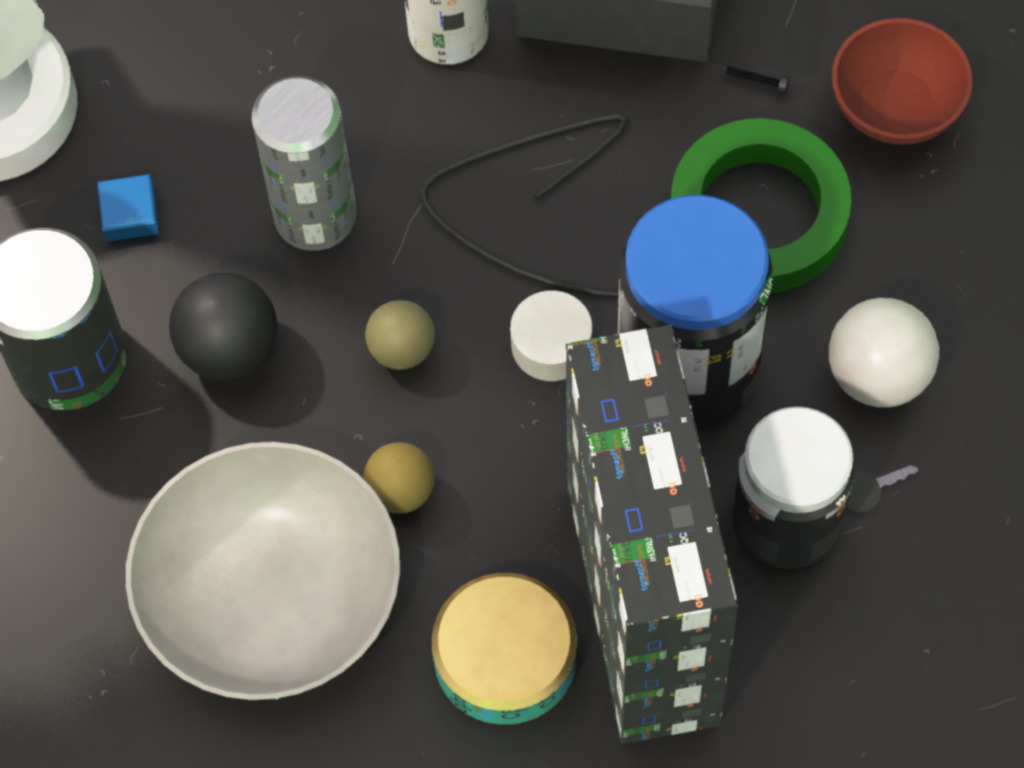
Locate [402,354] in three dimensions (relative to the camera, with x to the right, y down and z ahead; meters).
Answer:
(-0.067, -0.018, 1.659)

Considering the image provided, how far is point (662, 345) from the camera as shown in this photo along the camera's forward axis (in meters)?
1.463

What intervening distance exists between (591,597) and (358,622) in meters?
0.140

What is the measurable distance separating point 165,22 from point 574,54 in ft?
0.898

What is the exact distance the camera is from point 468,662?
1.572 metres

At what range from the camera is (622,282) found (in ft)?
5.130

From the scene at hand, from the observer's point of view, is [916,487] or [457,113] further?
[457,113]

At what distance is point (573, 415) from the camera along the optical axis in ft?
4.929

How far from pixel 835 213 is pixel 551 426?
22.6 cm

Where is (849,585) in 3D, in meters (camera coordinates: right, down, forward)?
(0.203, 0.121, 1.623)

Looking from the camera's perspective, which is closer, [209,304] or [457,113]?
[209,304]

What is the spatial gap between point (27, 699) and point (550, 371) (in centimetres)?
37.4

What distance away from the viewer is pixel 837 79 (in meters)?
1.739

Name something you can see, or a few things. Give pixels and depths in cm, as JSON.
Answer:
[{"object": "bolt", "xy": [760, 78], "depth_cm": 176.3}, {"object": "cylinder", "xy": [547, 333], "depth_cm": 167.0}]

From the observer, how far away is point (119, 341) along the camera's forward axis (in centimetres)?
166.7

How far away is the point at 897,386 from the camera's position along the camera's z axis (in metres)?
1.625

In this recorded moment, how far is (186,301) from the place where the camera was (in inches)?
64.82

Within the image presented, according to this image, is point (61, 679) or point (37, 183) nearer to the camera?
point (61, 679)
